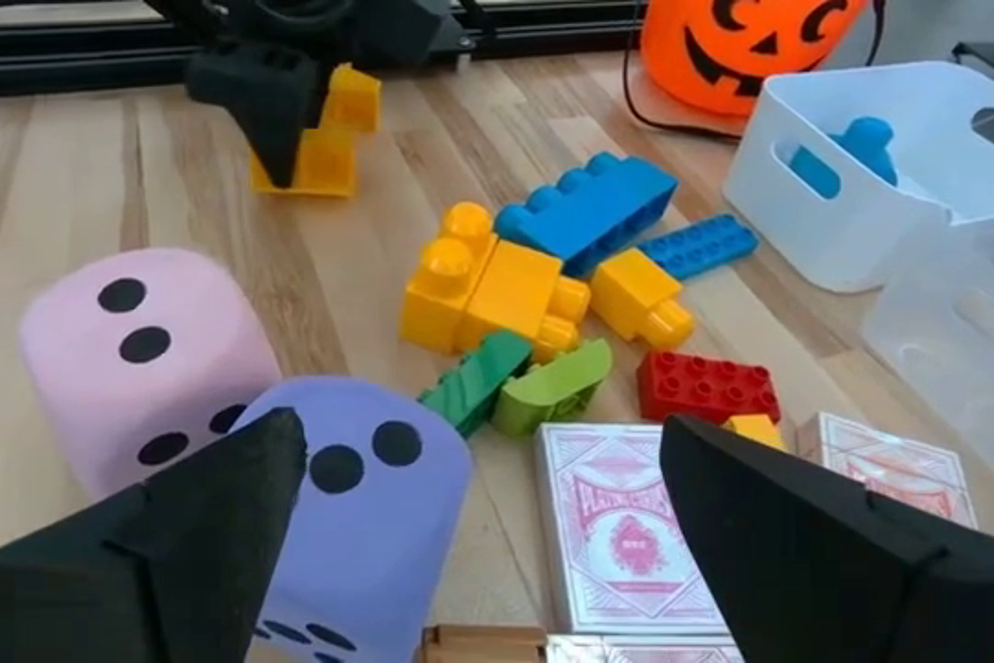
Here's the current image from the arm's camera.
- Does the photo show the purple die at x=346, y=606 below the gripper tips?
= yes
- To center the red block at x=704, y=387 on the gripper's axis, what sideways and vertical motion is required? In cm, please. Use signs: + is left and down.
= (-12.8, 7.5)
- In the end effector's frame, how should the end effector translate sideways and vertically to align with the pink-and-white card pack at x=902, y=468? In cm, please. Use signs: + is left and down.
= (-21.6, 10.3)
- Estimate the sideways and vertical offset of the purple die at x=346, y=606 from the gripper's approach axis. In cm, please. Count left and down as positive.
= (3.3, 7.4)
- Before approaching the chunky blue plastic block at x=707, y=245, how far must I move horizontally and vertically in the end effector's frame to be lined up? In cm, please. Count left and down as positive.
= (-17.0, 2.6)
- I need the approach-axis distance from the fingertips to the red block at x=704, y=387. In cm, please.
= 17.7
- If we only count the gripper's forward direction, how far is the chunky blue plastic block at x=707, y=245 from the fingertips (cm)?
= 28.6
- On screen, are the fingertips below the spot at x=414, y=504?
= no
